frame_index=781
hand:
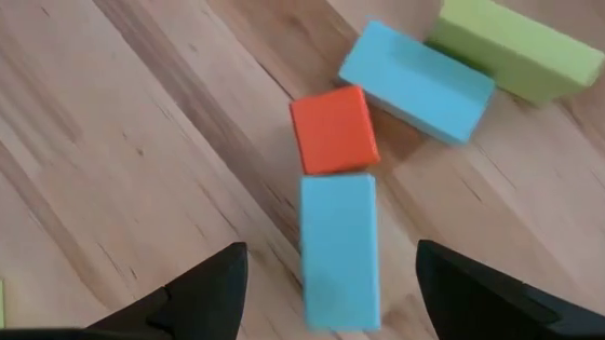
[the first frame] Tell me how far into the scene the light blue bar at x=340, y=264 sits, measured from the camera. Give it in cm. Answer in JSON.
{"value_cm": 13.4}
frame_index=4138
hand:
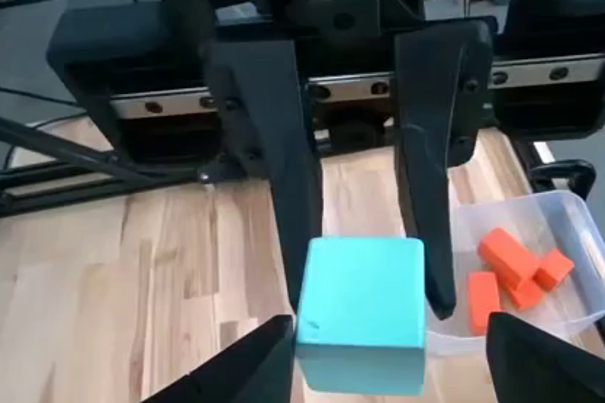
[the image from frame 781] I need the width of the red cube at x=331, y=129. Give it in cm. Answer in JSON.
{"value_cm": 3.0}
